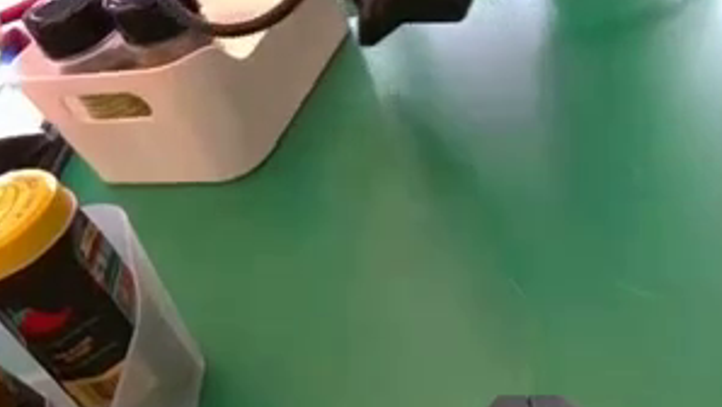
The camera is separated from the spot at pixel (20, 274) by 28.2 centimeters.
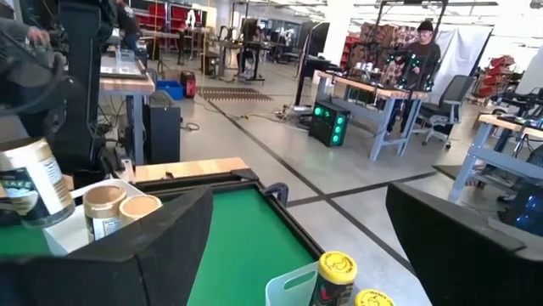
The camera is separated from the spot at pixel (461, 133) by 499.2 centimeters.
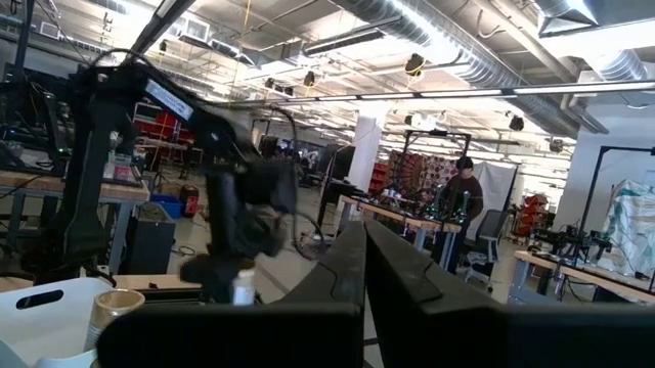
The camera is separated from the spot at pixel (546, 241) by 291.7 centimeters.
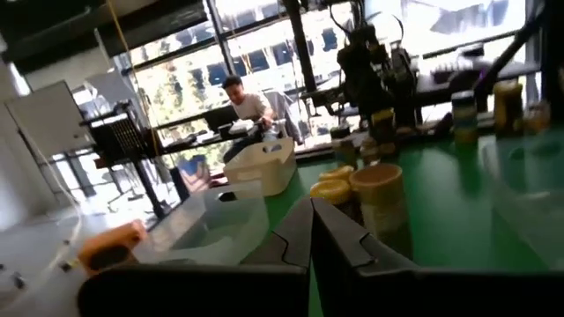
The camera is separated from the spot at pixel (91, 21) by 333.8 centimeters.
